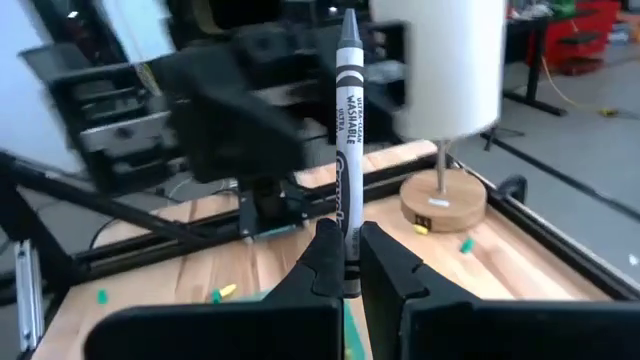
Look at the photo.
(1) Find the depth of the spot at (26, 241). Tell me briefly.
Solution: 48.4 cm.
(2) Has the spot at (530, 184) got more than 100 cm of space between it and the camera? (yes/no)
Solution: yes
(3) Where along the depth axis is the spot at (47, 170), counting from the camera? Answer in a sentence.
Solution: The spot at (47, 170) sits about 47.2 cm away.
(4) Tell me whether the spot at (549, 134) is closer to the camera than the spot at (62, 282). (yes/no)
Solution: no
